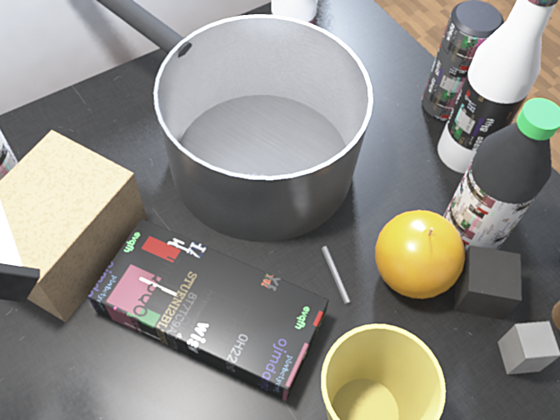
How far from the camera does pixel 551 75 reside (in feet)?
5.629

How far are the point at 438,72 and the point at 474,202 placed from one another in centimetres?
18.7

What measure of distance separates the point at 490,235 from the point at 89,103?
454mm

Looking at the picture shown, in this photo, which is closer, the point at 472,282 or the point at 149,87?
the point at 472,282

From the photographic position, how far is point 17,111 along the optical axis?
0.688 meters

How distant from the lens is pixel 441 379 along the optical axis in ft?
1.484

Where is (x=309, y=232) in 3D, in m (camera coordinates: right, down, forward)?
(0.030, 0.023, 0.620)

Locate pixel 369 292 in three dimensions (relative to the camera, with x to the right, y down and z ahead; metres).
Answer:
(0.086, 0.079, 0.588)

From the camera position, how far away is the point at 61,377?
53.7cm

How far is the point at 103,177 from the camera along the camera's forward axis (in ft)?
1.782

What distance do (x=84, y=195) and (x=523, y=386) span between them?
0.423 m

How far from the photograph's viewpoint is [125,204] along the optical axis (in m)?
0.561

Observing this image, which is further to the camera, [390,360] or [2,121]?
[2,121]

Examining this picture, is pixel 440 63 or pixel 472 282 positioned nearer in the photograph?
pixel 472 282

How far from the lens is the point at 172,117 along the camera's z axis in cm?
63.0

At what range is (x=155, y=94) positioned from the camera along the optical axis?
1.828 feet
